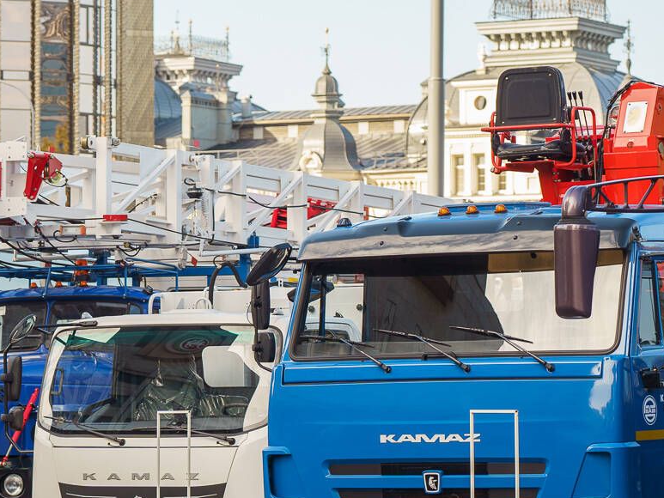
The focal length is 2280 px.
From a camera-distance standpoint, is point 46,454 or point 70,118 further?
point 70,118

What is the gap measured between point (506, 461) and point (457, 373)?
1.94ft

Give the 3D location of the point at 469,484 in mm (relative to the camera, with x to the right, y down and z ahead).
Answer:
(763, 1309, 12663)

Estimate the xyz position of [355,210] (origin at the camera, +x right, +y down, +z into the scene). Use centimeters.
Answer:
(24, -40, 2424)

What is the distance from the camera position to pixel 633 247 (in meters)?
13.0

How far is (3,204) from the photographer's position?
67.9 feet

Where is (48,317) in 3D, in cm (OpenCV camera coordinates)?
(-264, 63, 2115)

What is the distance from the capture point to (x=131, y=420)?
16.4 m

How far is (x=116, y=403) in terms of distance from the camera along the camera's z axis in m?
16.6

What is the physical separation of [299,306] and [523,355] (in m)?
1.51

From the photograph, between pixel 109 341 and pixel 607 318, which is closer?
pixel 607 318

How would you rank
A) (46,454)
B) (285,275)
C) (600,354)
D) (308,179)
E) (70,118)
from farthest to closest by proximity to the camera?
(70,118) > (308,179) > (285,275) > (46,454) > (600,354)

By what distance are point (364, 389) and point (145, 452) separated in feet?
11.3

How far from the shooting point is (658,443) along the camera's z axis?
12792mm

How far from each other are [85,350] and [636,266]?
5480mm

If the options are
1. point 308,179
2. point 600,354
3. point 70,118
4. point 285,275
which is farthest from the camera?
point 70,118

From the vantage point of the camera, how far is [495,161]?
2025 centimetres

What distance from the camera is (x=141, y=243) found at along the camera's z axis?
21530mm

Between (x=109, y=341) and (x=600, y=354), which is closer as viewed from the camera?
(x=600, y=354)

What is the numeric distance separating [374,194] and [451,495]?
1176cm

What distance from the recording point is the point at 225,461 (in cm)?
1581

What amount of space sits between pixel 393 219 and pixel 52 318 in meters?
8.24

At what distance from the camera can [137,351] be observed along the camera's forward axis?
1683 cm
